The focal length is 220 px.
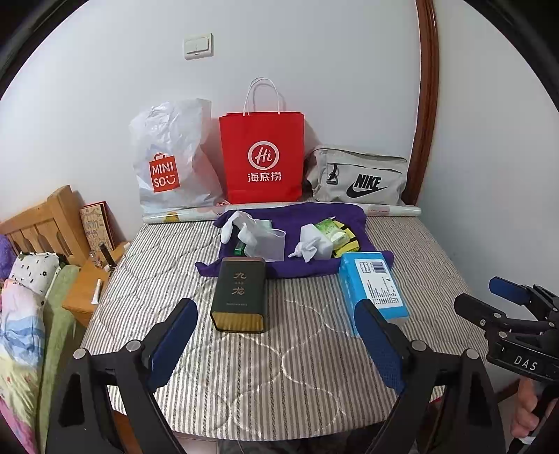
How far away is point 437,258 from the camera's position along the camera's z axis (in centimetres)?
47.0

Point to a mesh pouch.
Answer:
(266, 246)

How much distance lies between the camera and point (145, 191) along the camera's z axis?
521mm

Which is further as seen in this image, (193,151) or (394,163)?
(394,163)

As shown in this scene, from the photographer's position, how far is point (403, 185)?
62.0cm

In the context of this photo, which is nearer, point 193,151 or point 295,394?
point 295,394

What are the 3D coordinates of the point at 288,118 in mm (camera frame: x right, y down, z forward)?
(33, -330, 499)

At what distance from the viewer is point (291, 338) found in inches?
12.75

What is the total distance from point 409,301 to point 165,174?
0.656 metres

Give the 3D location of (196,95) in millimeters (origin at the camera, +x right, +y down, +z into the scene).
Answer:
(-246, -452, 513)

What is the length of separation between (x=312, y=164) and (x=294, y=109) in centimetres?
19.1

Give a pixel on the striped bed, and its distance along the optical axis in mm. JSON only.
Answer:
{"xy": [280, 367], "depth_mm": 285}

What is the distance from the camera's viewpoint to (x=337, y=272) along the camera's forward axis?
43.2cm

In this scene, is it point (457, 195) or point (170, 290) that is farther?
point (457, 195)

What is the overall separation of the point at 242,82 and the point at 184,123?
22.7cm

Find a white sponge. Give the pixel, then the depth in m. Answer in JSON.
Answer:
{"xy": [314, 241], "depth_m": 0.419}

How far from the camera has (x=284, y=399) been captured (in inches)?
9.60

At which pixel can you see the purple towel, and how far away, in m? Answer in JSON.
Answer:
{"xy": [314, 213], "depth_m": 0.566}

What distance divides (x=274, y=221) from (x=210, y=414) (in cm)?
46.4

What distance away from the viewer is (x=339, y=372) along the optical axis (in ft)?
0.898

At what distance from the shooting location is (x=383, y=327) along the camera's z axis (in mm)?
81
